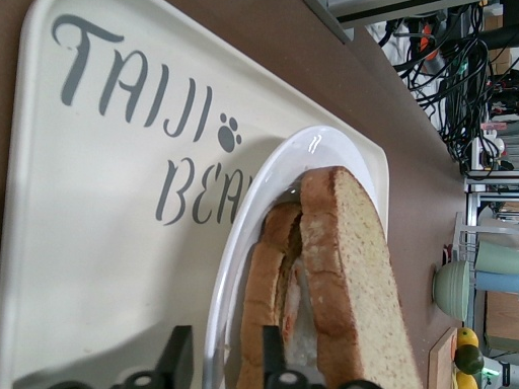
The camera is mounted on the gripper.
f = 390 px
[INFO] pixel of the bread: column 360, row 277
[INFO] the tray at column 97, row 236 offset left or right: left 0.045 meters
